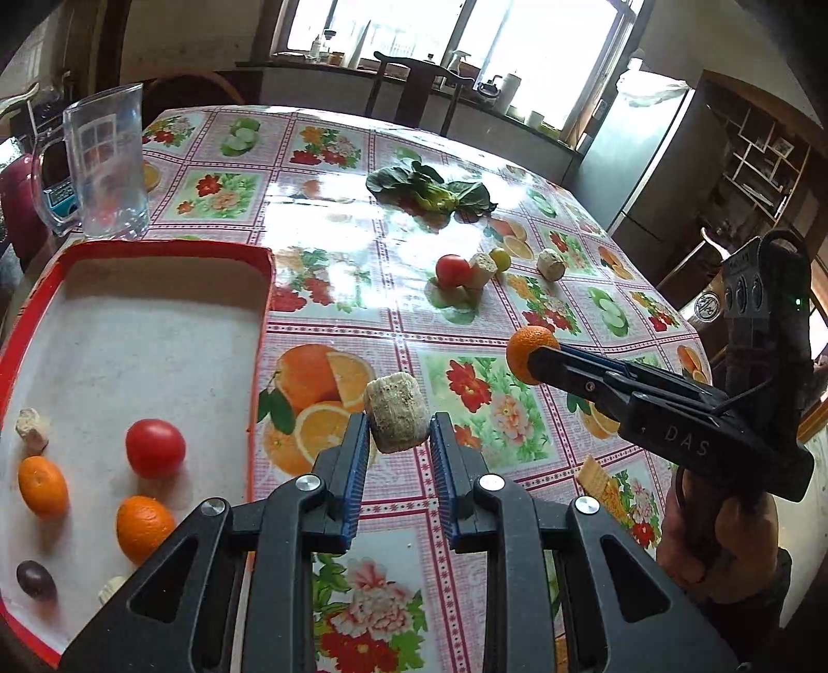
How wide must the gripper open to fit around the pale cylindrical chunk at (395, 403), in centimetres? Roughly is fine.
2 cm
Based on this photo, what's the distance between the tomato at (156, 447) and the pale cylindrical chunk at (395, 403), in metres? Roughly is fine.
0.12 m
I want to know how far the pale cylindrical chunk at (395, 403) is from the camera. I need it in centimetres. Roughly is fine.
12 cm
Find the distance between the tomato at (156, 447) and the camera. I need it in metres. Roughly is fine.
0.11 m
